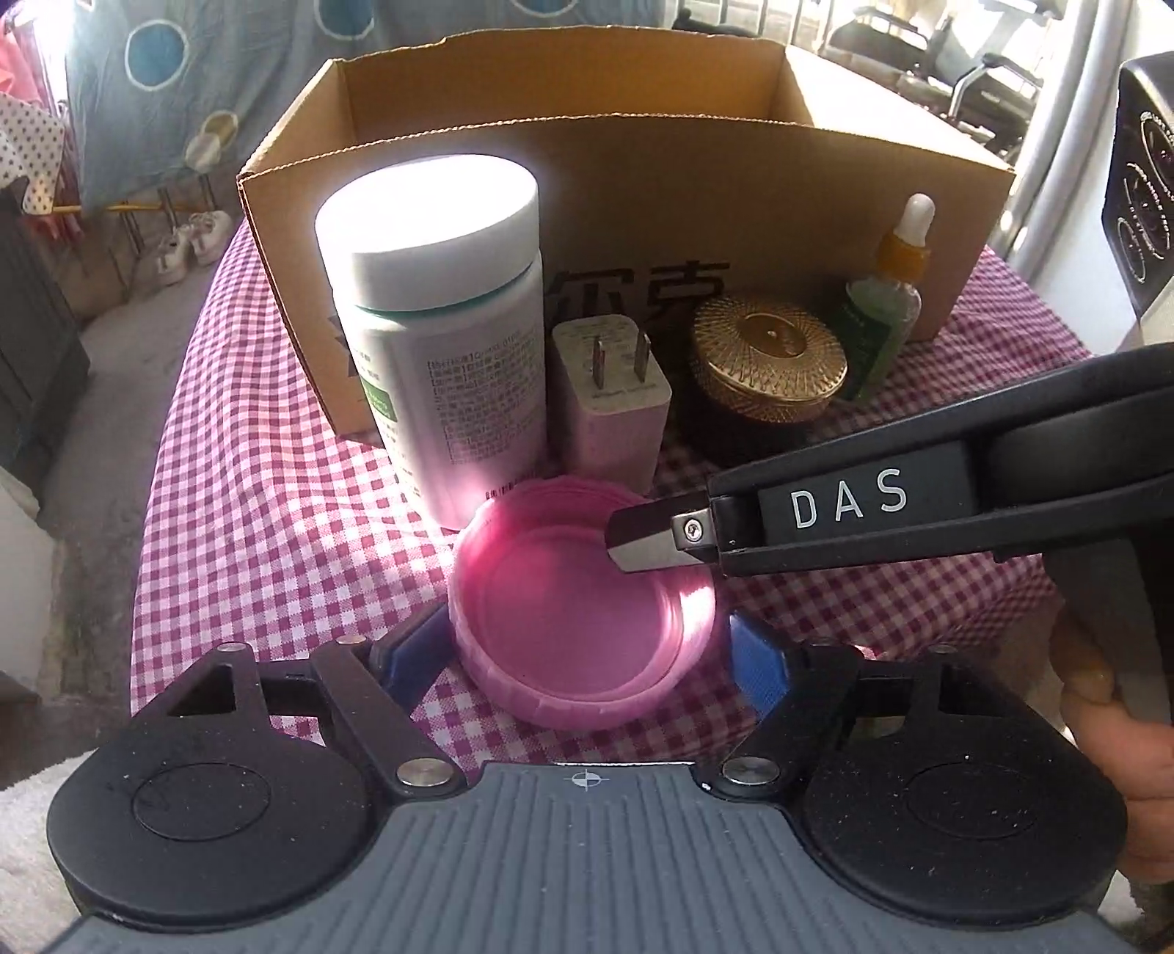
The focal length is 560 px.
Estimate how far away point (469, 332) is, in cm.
10.8
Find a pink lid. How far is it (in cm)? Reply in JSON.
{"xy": [569, 641], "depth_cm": 14.4}
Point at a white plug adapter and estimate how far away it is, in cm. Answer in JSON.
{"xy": [609, 389], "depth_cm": 15.1}
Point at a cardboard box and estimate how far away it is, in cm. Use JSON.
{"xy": [695, 166], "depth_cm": 13.7}
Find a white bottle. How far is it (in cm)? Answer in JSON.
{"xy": [430, 246], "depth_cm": 9.1}
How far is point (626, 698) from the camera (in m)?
0.128
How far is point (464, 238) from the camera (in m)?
0.094
